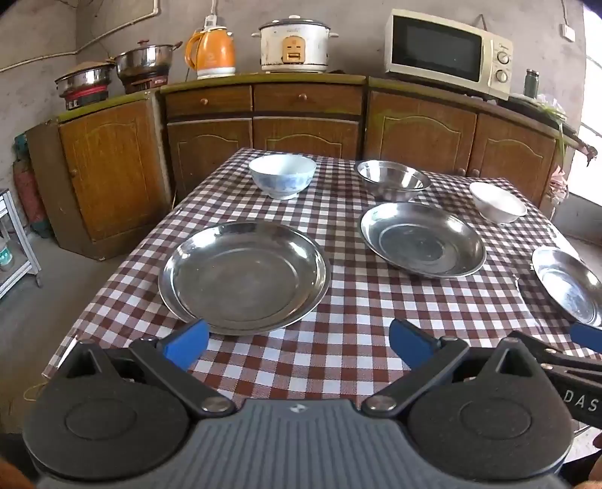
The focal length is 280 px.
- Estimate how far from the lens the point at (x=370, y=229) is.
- 0.435 m
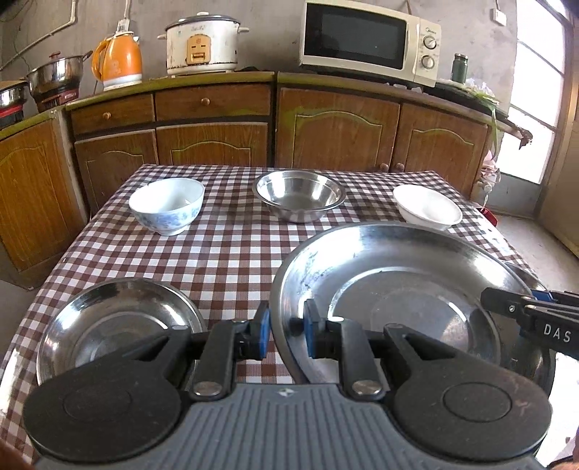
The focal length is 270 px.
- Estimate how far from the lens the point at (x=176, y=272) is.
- 0.355 m
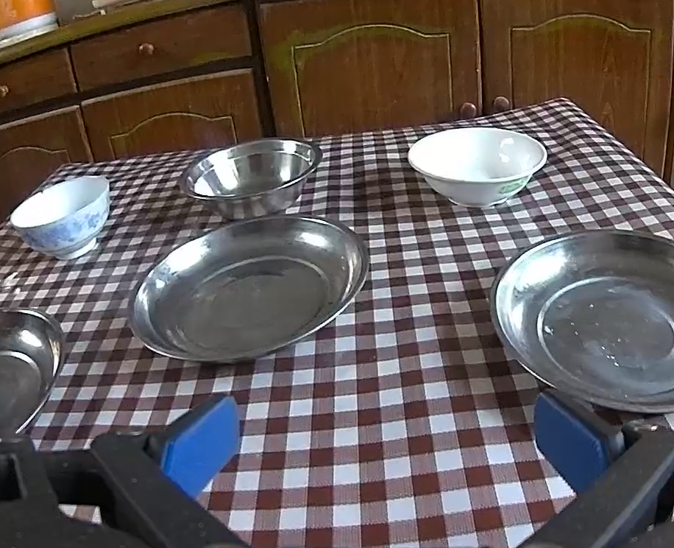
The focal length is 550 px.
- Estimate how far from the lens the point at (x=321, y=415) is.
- 0.356 m
